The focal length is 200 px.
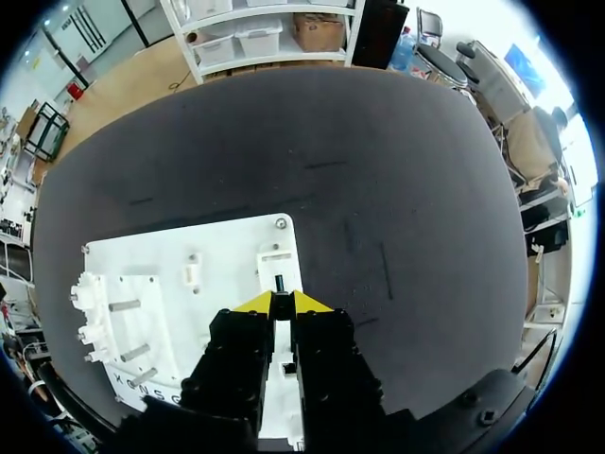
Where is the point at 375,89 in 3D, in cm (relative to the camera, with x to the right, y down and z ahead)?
(12.3, -19.3, 22.7)

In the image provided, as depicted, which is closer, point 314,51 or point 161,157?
point 161,157

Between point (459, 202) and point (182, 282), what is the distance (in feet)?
1.083

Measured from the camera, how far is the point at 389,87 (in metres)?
0.230

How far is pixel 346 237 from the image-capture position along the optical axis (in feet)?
0.592

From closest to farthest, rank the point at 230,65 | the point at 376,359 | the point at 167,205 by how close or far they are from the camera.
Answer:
1. the point at 376,359
2. the point at 167,205
3. the point at 230,65

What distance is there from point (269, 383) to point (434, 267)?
0.206m

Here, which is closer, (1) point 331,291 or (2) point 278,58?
(1) point 331,291

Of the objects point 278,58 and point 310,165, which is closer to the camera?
point 310,165

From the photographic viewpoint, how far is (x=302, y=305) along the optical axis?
3.61 inches

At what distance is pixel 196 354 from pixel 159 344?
4.2 cm

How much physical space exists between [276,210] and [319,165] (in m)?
0.064

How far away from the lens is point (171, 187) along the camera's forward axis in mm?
191

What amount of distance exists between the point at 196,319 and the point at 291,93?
10.99 inches

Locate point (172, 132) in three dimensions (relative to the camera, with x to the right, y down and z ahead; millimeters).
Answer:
(-155, -115, 209)

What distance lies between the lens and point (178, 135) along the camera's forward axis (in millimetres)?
207

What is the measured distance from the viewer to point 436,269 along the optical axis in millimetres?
173

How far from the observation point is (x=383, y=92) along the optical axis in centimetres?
22.7

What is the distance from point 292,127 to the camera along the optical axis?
208 millimetres

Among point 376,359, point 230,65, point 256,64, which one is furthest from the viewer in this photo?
point 256,64

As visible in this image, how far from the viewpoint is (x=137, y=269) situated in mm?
163

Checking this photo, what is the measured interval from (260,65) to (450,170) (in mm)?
1373

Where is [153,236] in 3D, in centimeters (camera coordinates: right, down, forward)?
(-14.2, 1.6, 17.1)
